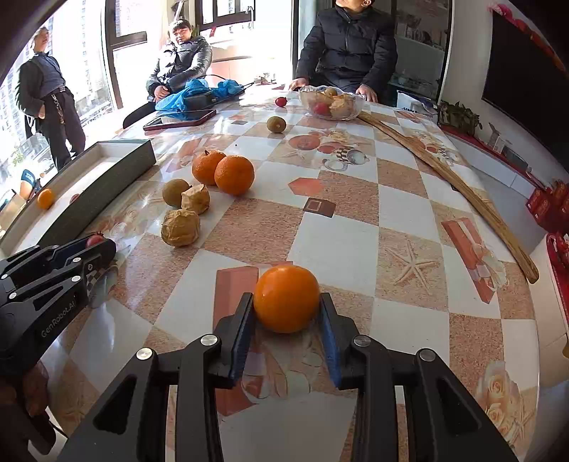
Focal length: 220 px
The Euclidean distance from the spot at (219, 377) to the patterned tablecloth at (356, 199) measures 7 inches.
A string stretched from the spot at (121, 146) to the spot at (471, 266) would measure 19 inches.
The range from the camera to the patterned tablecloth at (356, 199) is 8 inches.
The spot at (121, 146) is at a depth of 10 inches.
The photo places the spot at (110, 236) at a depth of 6 inches.
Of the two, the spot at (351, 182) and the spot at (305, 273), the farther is the spot at (351, 182).
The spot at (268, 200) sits 7 inches from the camera.
